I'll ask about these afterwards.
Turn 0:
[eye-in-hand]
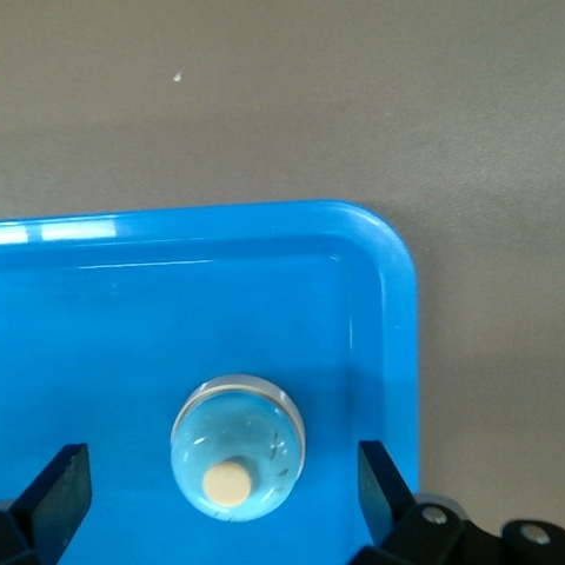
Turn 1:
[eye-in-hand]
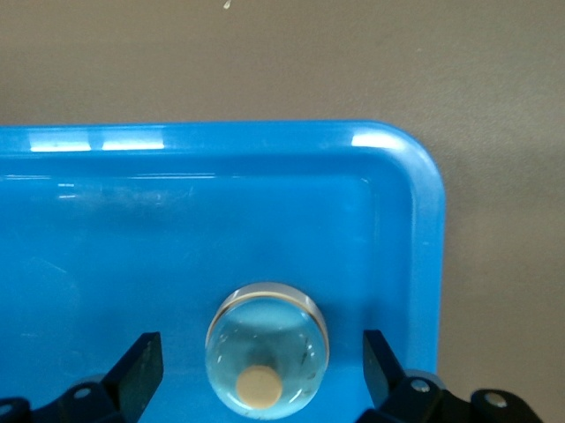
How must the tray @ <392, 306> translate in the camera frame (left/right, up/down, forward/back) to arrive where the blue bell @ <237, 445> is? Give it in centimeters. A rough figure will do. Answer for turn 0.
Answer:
Left 6 cm, down 6 cm, forward 1 cm
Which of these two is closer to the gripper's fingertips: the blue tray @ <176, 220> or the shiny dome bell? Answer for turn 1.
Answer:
The shiny dome bell
